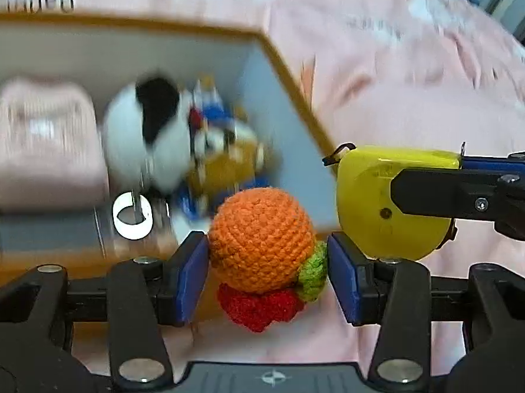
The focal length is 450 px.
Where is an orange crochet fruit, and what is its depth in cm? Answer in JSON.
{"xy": [262, 237], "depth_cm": 14.6}
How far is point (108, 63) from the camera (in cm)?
35.5
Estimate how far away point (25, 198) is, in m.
0.262
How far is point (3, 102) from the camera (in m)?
0.291
